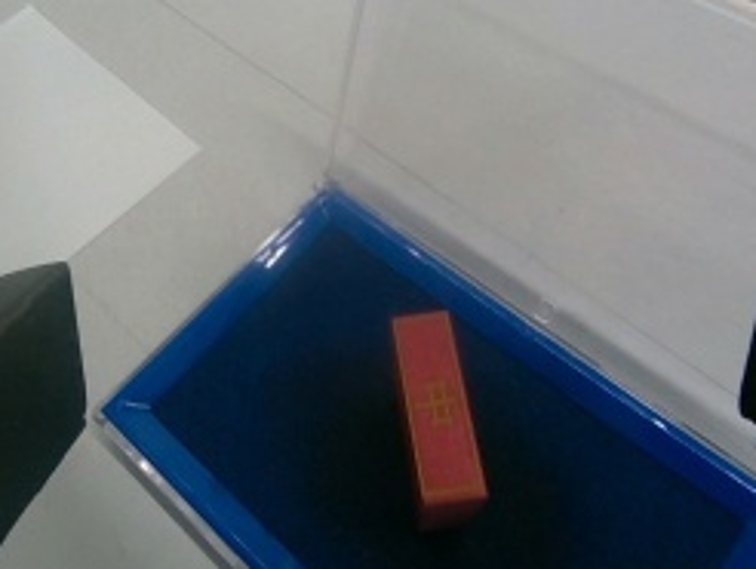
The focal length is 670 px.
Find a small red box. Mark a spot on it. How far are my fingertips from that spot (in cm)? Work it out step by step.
Where the fingertips would meet: at (402, 284), depth ≈ 11.2 cm
Small red box: at (447, 475), depth ≈ 10.7 cm
Ahead = object depth − fingertip depth = 10.7 − 11.2 = -0.5 cm
Right of the fingertips ≈ 0.7 cm
Down from the fingertips ≈ 3.0 cm
Straight-line distance = √(ahead² + right² + down²) = √((-0.5)² + 0.7² + 3.0²) = 3.1 cm
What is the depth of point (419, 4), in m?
0.239
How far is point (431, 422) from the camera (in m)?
0.111
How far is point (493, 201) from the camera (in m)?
0.197
